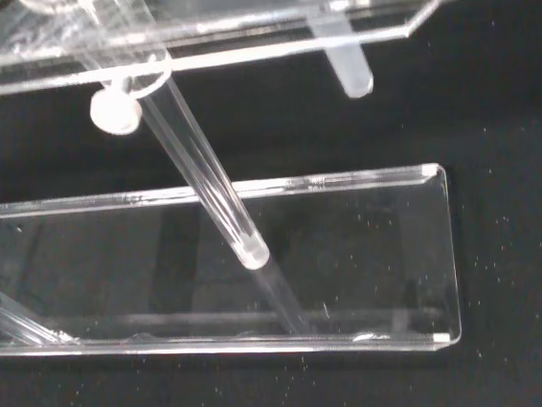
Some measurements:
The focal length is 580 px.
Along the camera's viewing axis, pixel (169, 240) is 32.9cm out.
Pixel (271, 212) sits 32.3cm from the camera.
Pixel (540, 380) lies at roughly 24.7cm from the camera.
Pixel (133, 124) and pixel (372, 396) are 16.4cm apart.
